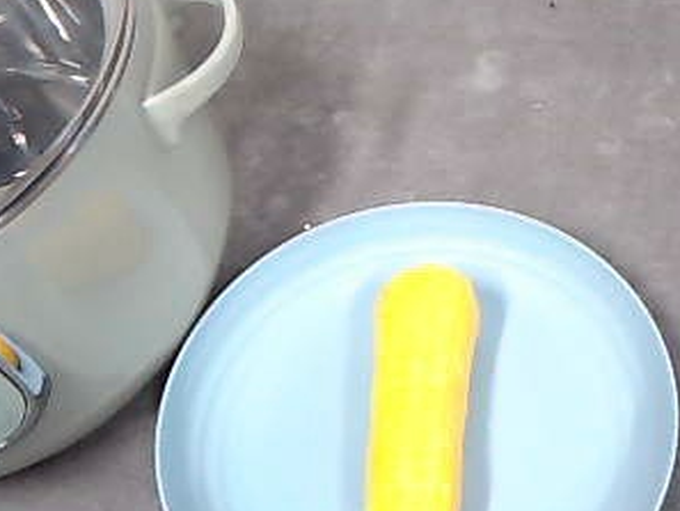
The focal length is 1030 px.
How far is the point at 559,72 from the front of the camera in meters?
0.517

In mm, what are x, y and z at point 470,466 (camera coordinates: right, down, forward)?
(50, 81, 392)

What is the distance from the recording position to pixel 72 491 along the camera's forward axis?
428 millimetres

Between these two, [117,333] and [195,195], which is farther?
[195,195]

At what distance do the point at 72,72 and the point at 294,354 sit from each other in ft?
0.552

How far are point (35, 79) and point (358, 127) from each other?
0.515ft

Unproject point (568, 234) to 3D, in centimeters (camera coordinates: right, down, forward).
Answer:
(9.3, -0.8, 42.3)

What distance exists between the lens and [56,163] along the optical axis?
0.350m

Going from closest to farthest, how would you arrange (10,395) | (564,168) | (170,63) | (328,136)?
(10,395) < (170,63) < (564,168) < (328,136)

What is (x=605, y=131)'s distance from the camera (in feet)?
1.599

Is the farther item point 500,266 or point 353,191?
point 353,191

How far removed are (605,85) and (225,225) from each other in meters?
0.196

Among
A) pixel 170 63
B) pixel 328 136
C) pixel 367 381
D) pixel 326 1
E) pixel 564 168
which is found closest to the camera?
pixel 170 63

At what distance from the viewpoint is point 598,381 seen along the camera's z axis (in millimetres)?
403

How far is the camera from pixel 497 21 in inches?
21.61

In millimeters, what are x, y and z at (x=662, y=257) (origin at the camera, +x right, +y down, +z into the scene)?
(136, 1, 439)

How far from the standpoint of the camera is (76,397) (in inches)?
15.69

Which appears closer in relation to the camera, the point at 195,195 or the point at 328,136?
the point at 195,195

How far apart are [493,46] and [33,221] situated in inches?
10.99

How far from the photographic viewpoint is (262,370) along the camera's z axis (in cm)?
43.8

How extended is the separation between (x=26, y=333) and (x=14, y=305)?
0.013 m

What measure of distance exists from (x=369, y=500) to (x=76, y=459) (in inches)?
5.61

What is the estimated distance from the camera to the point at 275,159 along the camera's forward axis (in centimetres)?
52.4
